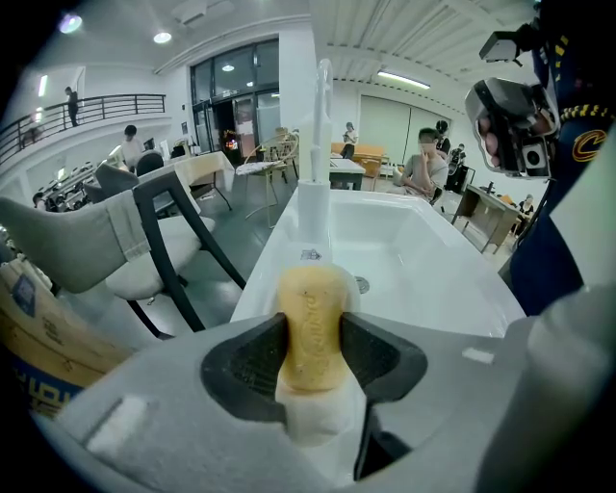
Is it the case that point 358,283 lies farther from the camera than point 363,133? Reply YES or NO.
=> NO.
does point 239,316 sit further than 7 cm away from the lens
Reply YES or NO.
=> YES.
Give the pixel coordinates of the soap.
=> 313,331
